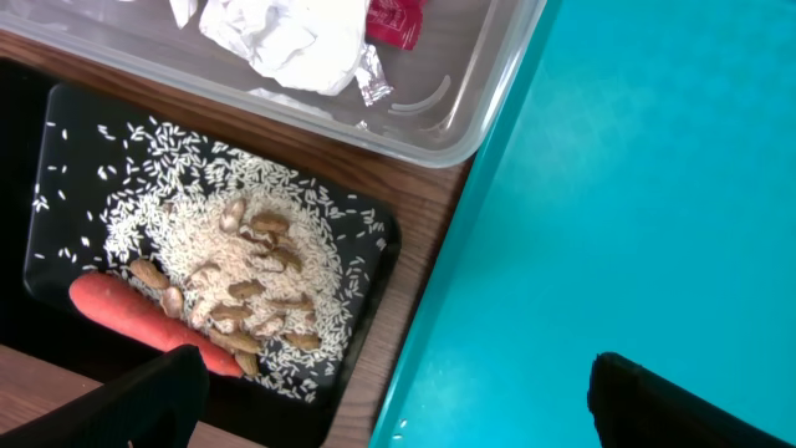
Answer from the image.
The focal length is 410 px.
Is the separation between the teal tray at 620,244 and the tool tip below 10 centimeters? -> Nope
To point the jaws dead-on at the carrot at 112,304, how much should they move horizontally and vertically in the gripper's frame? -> 20.0 centimeters to the left, 10.0 centimeters down
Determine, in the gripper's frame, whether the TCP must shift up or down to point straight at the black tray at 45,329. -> Down
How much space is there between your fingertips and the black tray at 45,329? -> 33.8 centimeters
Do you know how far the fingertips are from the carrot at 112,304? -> 27.2 centimeters
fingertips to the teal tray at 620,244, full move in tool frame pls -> 14.3 centimeters to the right, 5.3 centimeters down, 15.8 centimeters forward
